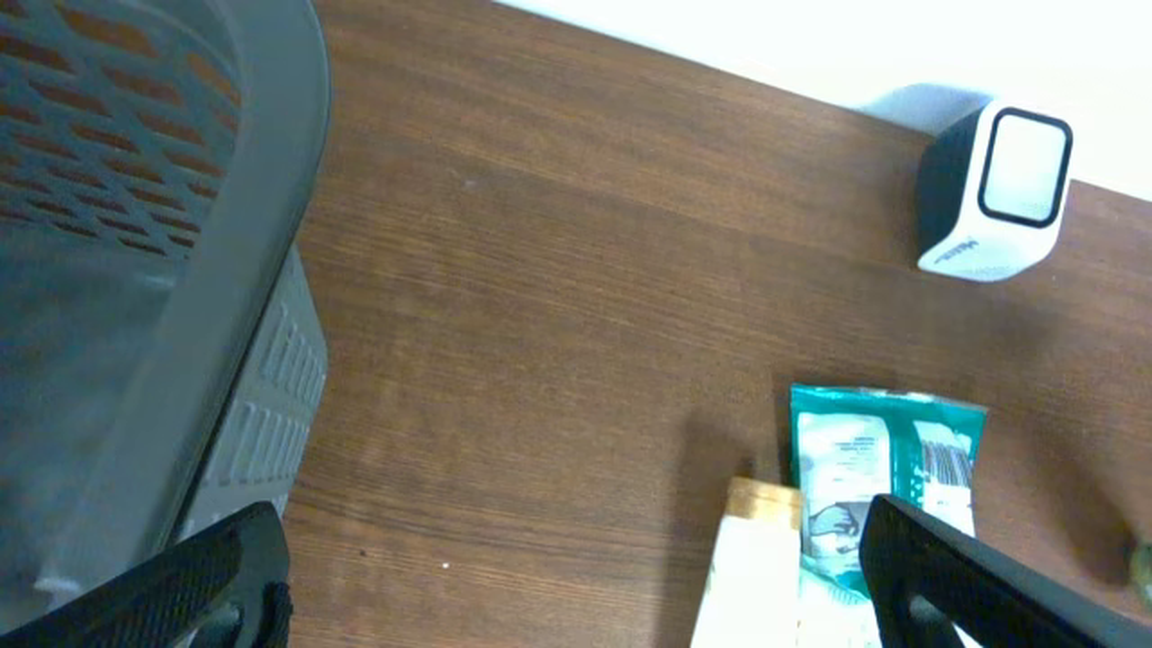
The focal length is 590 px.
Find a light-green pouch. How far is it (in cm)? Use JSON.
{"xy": [882, 441], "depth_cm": 41.4}
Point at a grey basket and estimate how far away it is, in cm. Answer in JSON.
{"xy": [166, 90], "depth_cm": 20.4}
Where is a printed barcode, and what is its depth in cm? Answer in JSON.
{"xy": [945, 458], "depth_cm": 40.6}
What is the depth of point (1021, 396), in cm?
49.2
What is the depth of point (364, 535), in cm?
36.4
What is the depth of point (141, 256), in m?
0.35
